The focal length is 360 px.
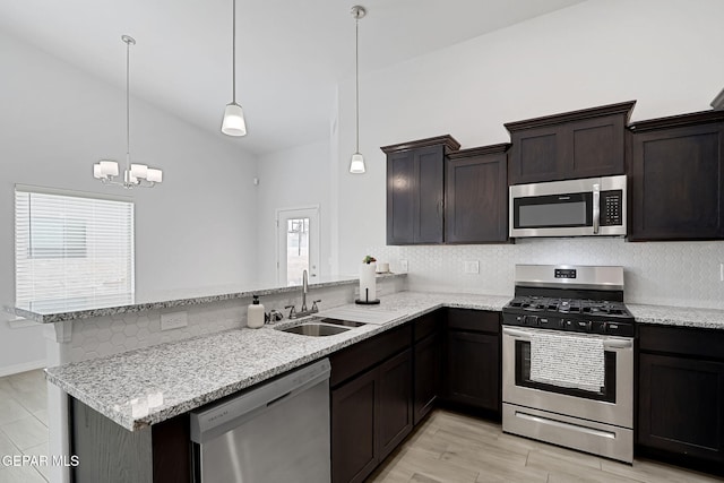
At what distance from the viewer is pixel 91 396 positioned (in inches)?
44.2

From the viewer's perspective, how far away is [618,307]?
255 centimetres

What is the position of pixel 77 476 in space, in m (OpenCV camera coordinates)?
(-1.11, 0.91, 1.39)

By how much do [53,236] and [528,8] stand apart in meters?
5.97

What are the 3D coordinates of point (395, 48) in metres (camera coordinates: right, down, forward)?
(0.35, -2.02, 3.73)

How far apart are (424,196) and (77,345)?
2739 millimetres

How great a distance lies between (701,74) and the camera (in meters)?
2.65

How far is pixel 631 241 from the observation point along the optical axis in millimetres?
2594

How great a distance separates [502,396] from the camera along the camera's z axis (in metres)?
2.68

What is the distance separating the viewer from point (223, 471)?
1199 millimetres

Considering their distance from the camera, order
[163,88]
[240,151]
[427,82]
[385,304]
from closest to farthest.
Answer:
[385,304], [427,82], [163,88], [240,151]

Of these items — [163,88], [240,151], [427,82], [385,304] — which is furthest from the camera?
[240,151]

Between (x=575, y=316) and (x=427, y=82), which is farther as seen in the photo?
(x=427, y=82)

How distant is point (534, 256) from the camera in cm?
320

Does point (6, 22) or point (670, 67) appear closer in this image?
point (670, 67)

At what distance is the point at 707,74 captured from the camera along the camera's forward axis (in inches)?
104

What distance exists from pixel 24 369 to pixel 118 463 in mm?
4551

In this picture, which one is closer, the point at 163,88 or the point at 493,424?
the point at 493,424

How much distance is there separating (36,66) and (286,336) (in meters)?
5.14

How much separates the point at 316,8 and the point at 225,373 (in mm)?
3187

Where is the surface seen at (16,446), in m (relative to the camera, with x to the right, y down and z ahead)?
(-2.48, 1.47, 2.56)

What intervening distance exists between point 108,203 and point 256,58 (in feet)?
9.93

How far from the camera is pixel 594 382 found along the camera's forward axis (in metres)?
2.31
